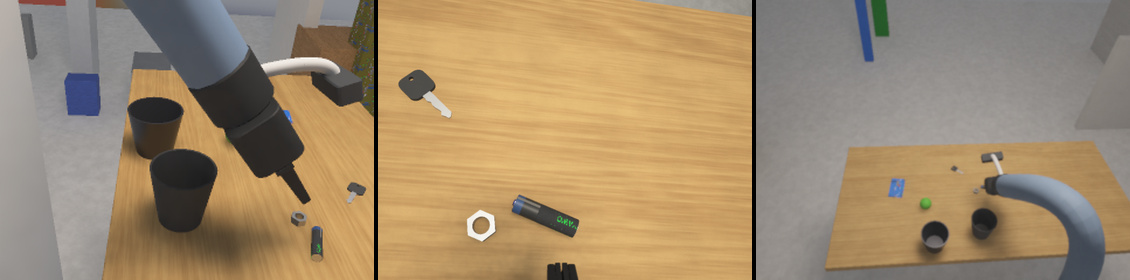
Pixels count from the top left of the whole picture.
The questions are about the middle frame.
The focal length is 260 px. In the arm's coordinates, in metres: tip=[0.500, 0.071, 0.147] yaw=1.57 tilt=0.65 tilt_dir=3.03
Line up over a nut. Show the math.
Nut: pixel (475, 219)
Going straight down, the gripper lands at: (542, 261)
Error right in the image ≈ -0.051 m
Error up in the image ≈ 0.030 m
Image right, in the arm's axes = (cos(yaw), sin(yaw)) = (cos(1.57), sin(1.57)) = (0.001, 1.000)
Image up, in the arm's axes = (-sin(yaw), cos(yaw)) = (-1.000, 0.001)
Move = error right · image right + error up · image up = -0.051 · (0.001, 1.000) + 0.030 · (-1.000, 0.001) = (-0.030, -0.051) m
New position = tip + move = (0.500, 0.071) + (-0.030, -0.051) = (0.470, 0.020) m
Distance to move = √((-0.030)² + (-0.051)²) = 0.059 m
Lined up before the move (within 0.02 m)? 0.059 ≥ 0.02, so no
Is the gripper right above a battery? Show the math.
Battery: pixel (545, 215)
Going straight down, the gripper lands at: (542, 261)
Error right in the image ≈ 0.000 m
Error up in the image ≈ 0.032 m
Image right, in the arm's axes = (cos(yaw), sin(yaw)) = (cos(1.57), sin(1.57)) = (0.001, 1.000)
Image up, in the arm's axes = (-sin(yaw), cos(yaw)) = (-1.000, 0.001)
Move = error right · image right + error up · image up = 0.000 · (0.001, 1.000) + 0.032 · (-1.000, 0.001) = (-0.032, 0.000) m
New position = tip + move = (0.500, 0.071) + (-0.032, 0.000) = (0.468, 0.071) m
Distance to move = √((-0.032)² + 0.000²) = 0.032 m
Lined up (within 0.02 m)? 0.032 ≥ 0.02, so no
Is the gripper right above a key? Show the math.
Key: pixel (422, 90)
Going straight down, the gripper lands at: (542, 261)
Error right in the image ≈ -0.105 m
Error up in the image ≈ 0.139 m
Image right, in the arm's axes = (cos(yaw), sin(yaw)) = (cos(1.57), sin(1.57)) = (0.001, 1.000)
Image up, in the arm's axes = (-sin(yaw), cos(yaw)) = (-1.000, 0.001)
Move = error right · image right + error up · image up = -0.105 · (0.001, 1.000) + 0.139 · (-1.000, 0.001) = (-0.139, -0.105) m
New position = tip + move = (0.500, 0.071) + (-0.139, -0.105) = (0.361, -0.034) m
Distance to move = √((-0.139)² + (-0.105)²) = 0.174 m
Lined up (within 0.02 m)? 0.174 ≥ 0.02, so no
